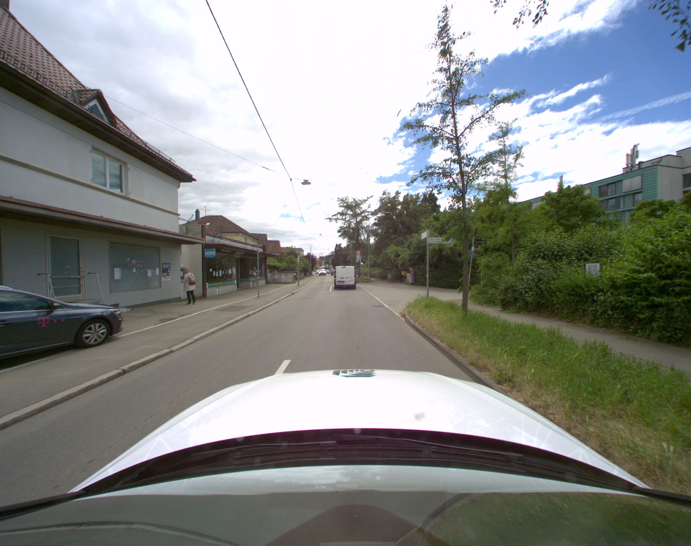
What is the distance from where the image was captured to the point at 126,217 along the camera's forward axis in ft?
34.1

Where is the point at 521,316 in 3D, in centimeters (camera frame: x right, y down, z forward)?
(564, 146, 850)

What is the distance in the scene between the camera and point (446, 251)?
2284cm

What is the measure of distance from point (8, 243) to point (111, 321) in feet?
12.6

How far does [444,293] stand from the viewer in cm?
1972

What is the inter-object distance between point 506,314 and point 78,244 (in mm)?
14567

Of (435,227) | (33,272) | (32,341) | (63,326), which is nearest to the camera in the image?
(32,341)

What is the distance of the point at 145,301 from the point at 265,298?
18.8 feet

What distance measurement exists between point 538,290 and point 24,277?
49.2 feet

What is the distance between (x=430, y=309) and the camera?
26.3ft

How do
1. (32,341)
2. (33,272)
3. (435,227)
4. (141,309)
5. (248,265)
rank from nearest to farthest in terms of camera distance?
(32,341) → (33,272) → (141,309) → (248,265) → (435,227)

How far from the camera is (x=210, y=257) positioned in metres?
16.0

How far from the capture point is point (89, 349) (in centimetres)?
563

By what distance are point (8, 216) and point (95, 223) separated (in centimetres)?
174

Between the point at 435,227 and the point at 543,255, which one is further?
the point at 435,227

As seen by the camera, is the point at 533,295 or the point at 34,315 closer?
the point at 34,315

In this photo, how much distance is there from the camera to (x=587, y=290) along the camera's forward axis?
6801 millimetres

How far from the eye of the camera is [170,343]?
6.19 meters

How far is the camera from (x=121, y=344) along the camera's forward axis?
6.11 meters

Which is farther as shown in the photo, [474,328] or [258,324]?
[258,324]

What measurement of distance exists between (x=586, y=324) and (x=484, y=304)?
613 cm

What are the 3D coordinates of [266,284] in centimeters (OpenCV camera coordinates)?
(-938, 140, 2885)

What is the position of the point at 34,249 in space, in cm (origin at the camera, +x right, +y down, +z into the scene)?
(-885, -61, 725)
